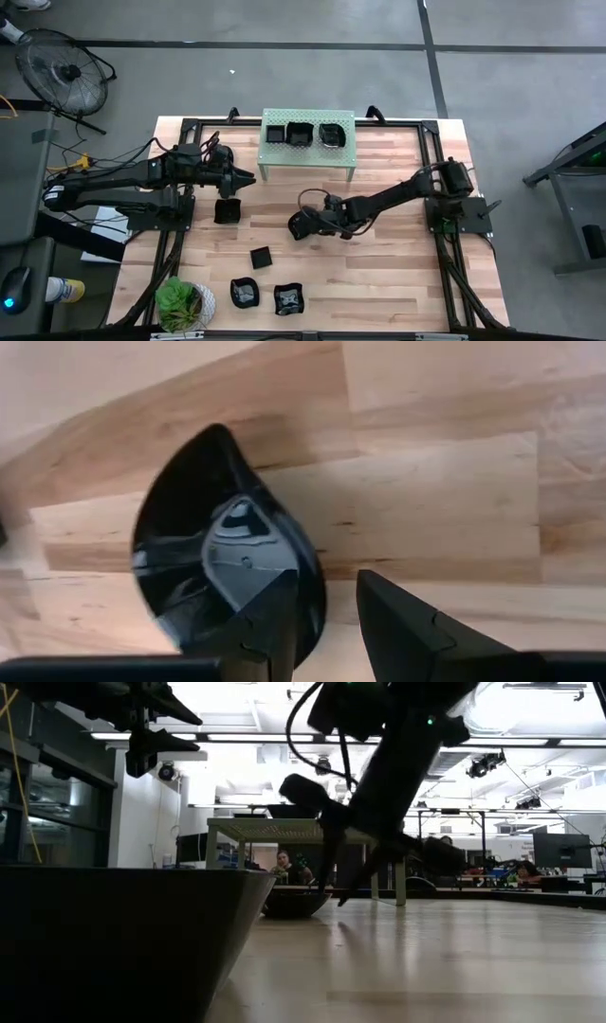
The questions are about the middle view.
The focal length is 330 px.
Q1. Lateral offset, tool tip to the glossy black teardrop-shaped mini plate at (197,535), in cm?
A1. left by 4.8

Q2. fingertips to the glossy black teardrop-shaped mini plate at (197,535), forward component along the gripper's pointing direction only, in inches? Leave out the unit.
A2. 0.6

